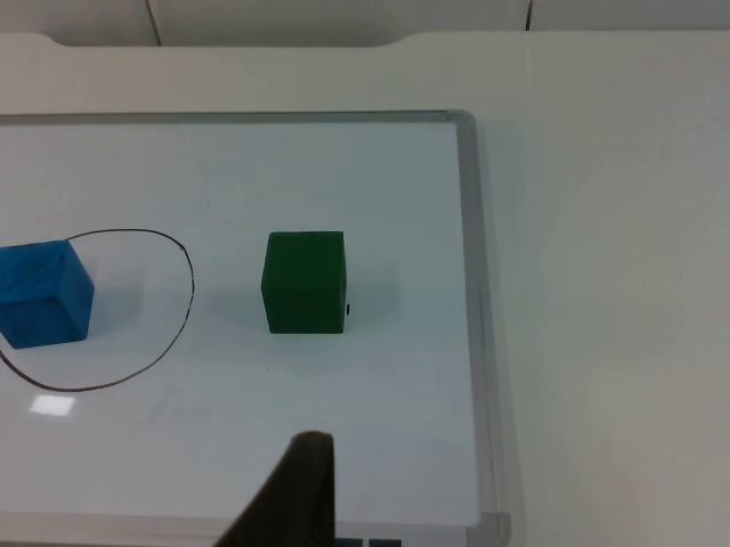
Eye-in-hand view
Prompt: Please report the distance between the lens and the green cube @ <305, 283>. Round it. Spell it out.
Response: forty-two centimetres

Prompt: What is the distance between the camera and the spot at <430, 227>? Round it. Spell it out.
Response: fifty-two centimetres

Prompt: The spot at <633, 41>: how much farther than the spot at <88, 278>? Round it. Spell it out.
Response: eighteen centimetres

